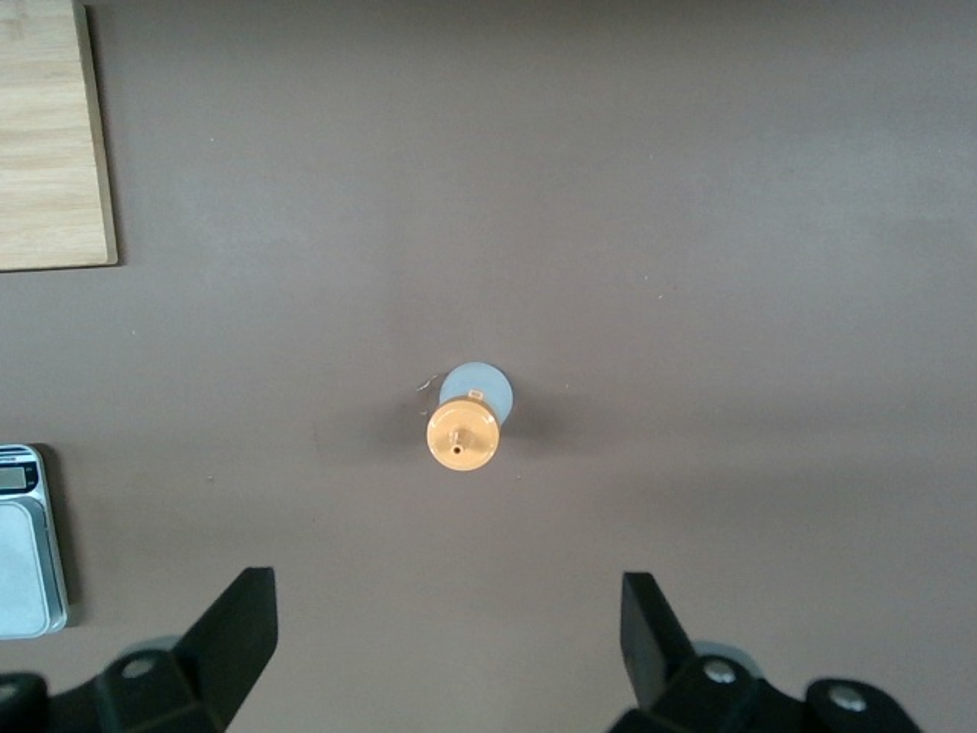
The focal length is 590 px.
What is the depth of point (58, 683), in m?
0.645
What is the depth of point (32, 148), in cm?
55.4
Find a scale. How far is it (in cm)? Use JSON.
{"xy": [32, 579], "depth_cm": 59.1}
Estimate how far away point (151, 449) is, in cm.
60.7
